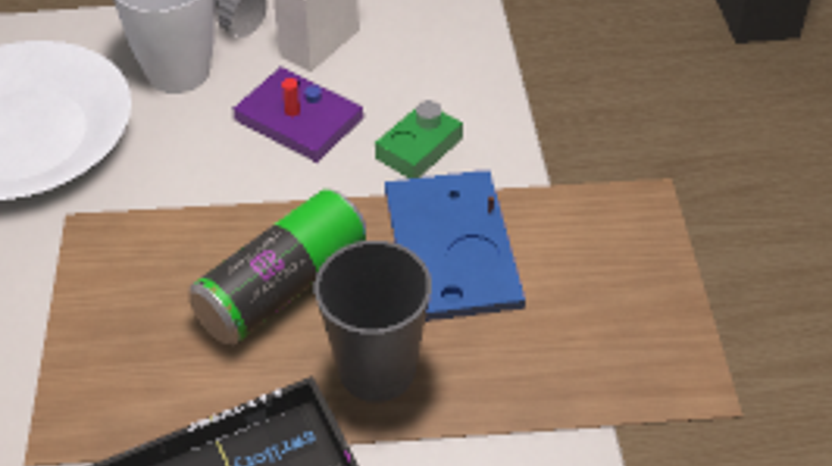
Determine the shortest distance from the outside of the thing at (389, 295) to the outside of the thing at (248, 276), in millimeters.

47

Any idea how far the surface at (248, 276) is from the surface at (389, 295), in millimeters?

100

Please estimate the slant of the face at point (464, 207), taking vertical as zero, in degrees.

88

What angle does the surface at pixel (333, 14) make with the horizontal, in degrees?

90

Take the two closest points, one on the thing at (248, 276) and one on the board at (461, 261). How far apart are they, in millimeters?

24

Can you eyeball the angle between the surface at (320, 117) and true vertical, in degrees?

88

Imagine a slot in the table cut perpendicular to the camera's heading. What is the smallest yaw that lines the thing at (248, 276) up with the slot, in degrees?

46

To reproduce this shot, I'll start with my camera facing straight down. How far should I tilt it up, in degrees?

40

